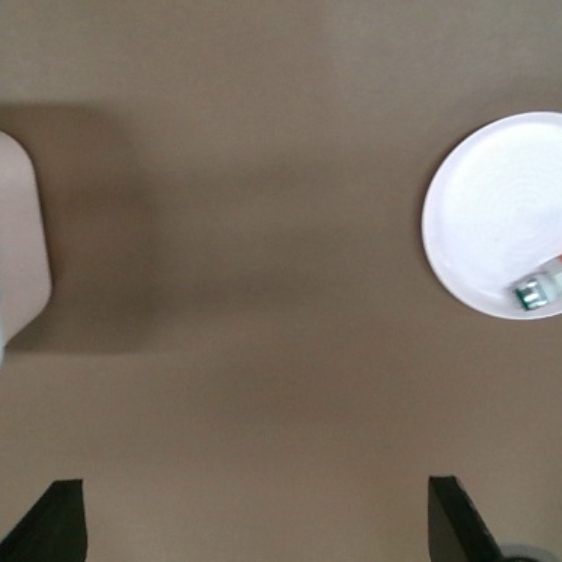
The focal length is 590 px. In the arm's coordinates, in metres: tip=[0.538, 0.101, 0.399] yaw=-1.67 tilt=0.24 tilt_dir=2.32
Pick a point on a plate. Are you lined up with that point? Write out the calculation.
Plate: pixel (541, 184)
Spot straight below the gripper: (347, 216)
Offset right in the picture: about 0.171 m
Offset up in the picture: about 0.032 m
Picture right, in the arm's axes = (cos(yaw), sin(yaw)) = (cos(-1.67), sin(-1.67)) = (-0.099, -0.995)
Picture up, in the arm's axes = (-sin(yaw), cos(yaw)) = (0.995, -0.099)
Move = offset right * picture right + offset up * picture up = 0.171 * (-0.099, -0.995) + 0.032 * (0.995, -0.099) = (0.015, -0.173) m
New position = tip + move = (0.538, 0.101) + (0.015, -0.173) = (0.553, -0.072) m
Distance to move = sqrt(0.015^2 + (-0.173)^2) = 0.174 m
Lined up (within 0.02 m)? 0.174 >= 0.02, so no
